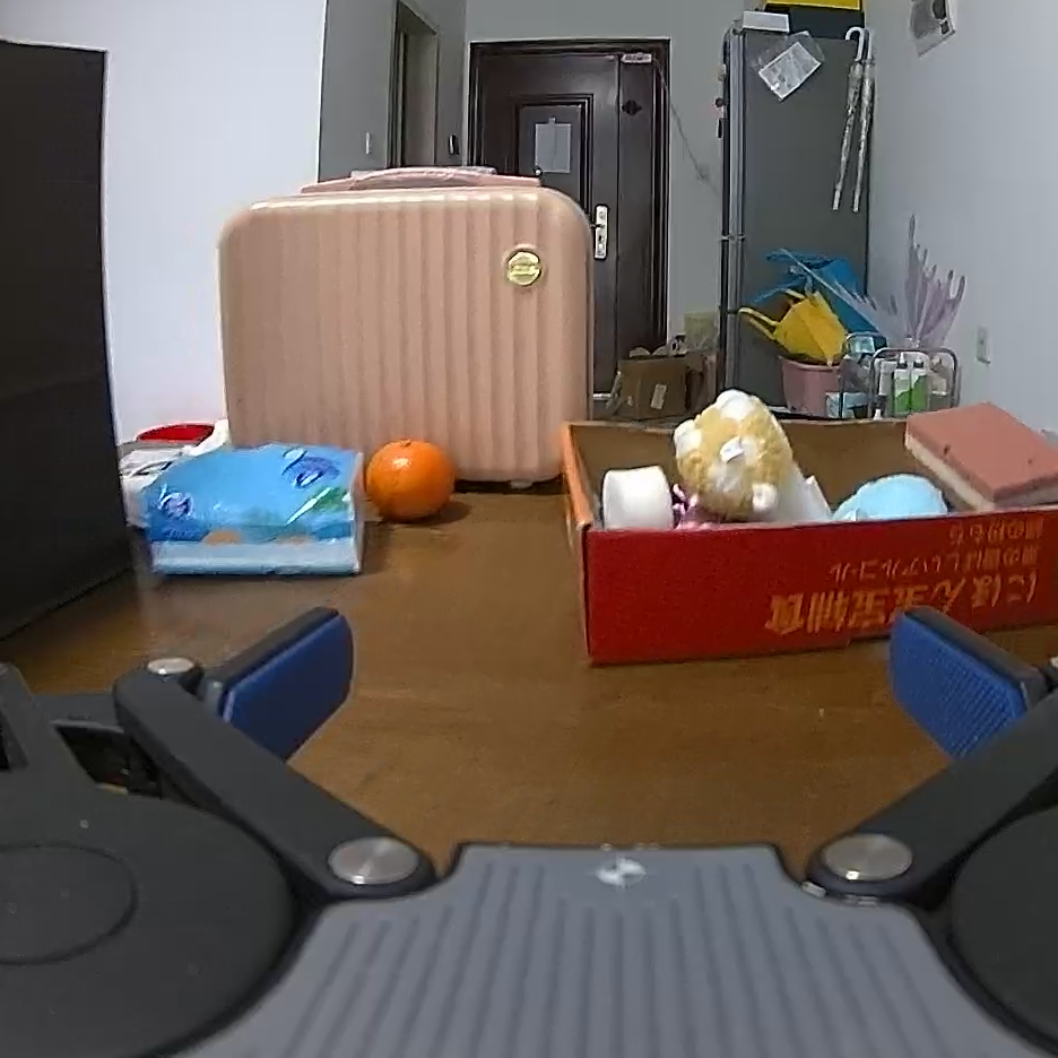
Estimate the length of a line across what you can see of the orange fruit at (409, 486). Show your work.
Actual size ≈ 6.0 cm
Edges: (409, 439), (409, 522)
Size in pixels = 522 - 439 = 83 px
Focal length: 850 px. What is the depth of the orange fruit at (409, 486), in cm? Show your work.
Depth = focal length * actual size / size in pixels = 850 * 6.0 / 83 = 61.4 cm
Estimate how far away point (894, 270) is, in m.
2.788
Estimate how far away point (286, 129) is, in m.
2.669
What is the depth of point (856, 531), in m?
0.387
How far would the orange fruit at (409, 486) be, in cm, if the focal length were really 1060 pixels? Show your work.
Depth = focal length * actual size / size in pixels = 1060 * 6.0 / 83 = 76.6 cm
